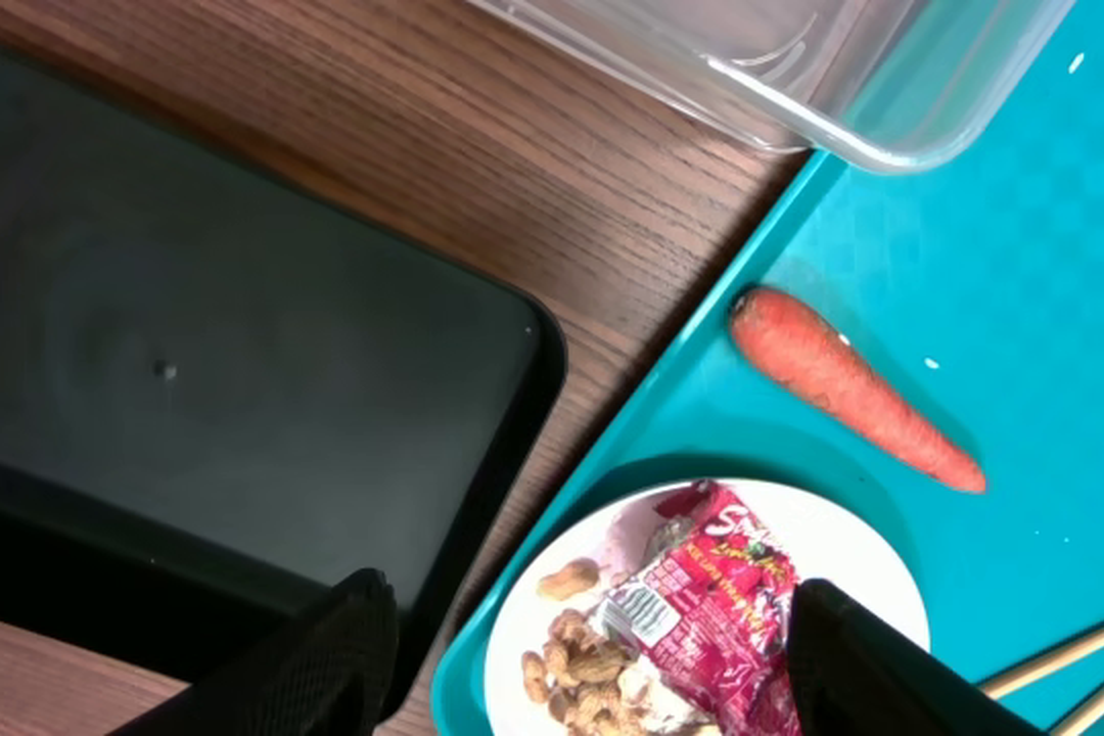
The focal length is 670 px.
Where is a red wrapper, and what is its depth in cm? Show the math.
Position in the image: (700, 610)
Endpoints: (665, 683), (788, 560)
Size in the image = sqrt((788 - 665)**2 + (683 - 560)**2) = 174 px
Real size ~ 6.9 cm
Distance from the camera = focal length * real size / size in the image = 670 * 6.9 / 174 = 26.6 cm
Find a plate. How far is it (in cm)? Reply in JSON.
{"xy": [841, 553], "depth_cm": 26.8}
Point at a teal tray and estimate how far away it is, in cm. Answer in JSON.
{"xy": [1027, 274], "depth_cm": 25.5}
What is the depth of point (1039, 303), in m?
0.259
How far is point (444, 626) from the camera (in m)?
0.287
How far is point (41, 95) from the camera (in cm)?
22.3
